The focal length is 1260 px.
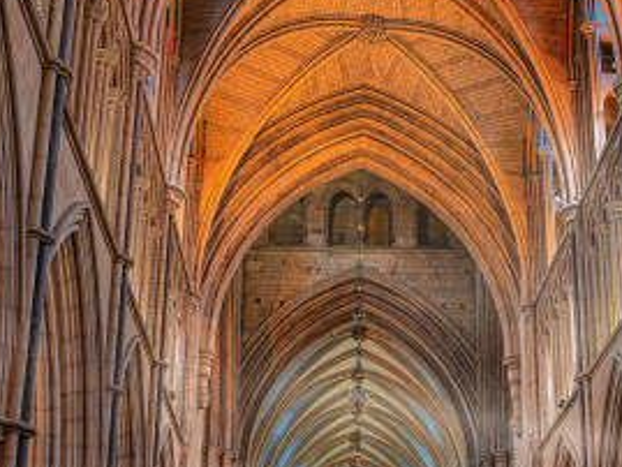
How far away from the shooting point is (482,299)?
34666mm

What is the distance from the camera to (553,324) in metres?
24.8

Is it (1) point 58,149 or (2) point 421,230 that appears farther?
(2) point 421,230

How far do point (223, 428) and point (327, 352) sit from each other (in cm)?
749

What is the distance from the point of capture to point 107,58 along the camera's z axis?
15306 millimetres

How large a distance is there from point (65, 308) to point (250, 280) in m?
21.7

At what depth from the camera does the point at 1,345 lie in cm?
1041

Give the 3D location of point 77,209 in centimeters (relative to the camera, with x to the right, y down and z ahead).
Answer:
(-230, -24, 1281)

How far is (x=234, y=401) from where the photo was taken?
111 feet

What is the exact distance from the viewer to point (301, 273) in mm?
35004

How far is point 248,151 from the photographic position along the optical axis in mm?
27890

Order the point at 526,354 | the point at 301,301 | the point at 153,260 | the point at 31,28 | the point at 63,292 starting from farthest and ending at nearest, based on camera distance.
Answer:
the point at 301,301, the point at 526,354, the point at 153,260, the point at 63,292, the point at 31,28

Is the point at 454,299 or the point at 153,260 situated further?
the point at 454,299

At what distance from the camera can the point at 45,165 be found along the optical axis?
36.8 feet

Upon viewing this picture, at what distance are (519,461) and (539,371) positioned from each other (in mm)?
2940

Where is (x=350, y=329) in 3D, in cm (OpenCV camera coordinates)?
(115, 279, 3665)

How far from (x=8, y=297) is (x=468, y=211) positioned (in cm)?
1959

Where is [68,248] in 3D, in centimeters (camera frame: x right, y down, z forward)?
(-245, 16, 1313)

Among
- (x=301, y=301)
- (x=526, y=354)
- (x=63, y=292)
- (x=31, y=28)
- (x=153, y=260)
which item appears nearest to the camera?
(x=31, y=28)

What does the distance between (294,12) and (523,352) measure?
8.78m

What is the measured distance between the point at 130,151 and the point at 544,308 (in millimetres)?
12053

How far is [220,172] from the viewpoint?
2684 cm
